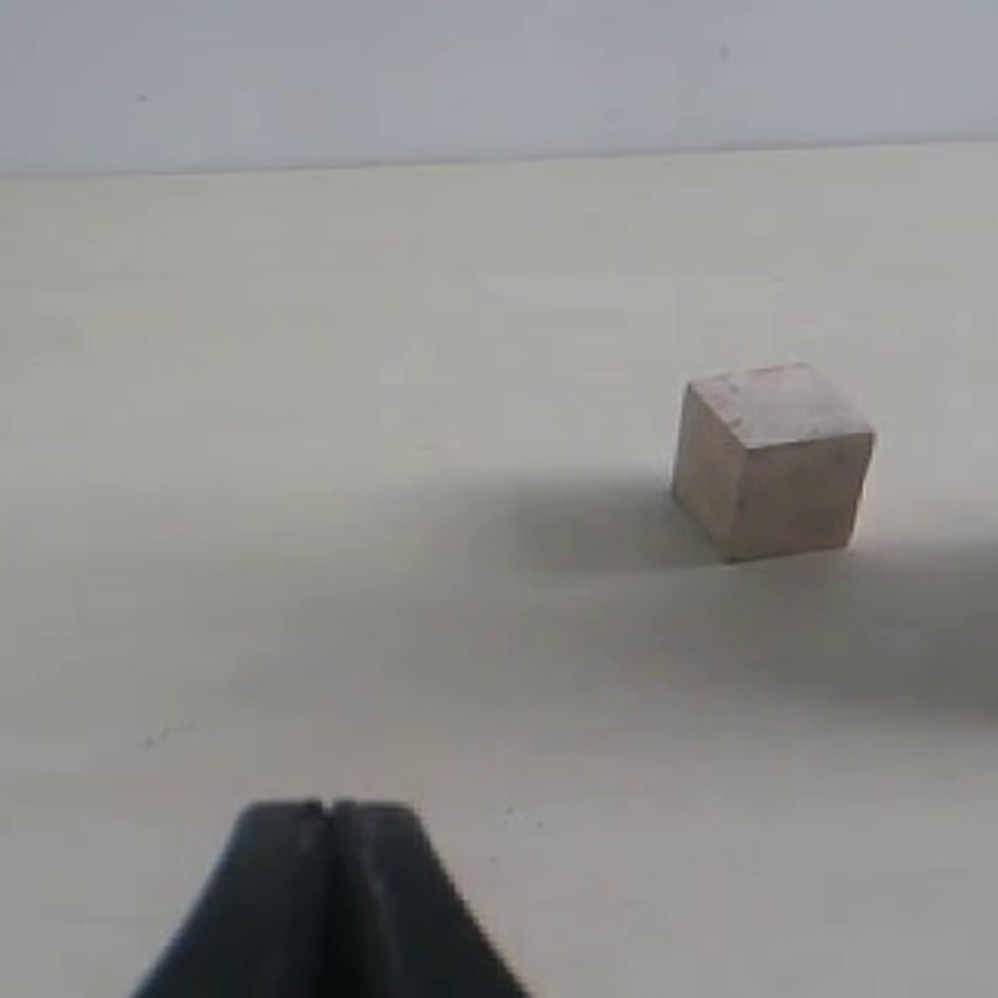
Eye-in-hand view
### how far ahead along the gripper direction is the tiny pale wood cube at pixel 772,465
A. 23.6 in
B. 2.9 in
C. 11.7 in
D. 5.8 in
C

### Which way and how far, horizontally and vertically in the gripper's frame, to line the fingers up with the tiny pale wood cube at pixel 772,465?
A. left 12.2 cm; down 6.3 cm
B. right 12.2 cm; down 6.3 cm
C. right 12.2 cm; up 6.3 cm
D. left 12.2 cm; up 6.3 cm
B

